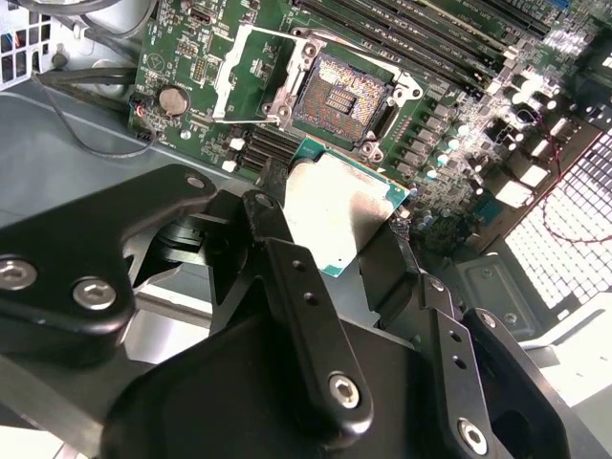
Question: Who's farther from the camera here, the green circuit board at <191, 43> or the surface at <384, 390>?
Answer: the green circuit board at <191, 43>

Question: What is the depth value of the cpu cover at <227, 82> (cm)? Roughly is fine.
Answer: 27 centimeters

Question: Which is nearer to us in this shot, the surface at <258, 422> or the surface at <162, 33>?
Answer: the surface at <258, 422>

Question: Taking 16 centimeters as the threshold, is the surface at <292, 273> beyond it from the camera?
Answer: no

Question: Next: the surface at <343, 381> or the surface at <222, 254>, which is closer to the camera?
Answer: the surface at <343, 381>

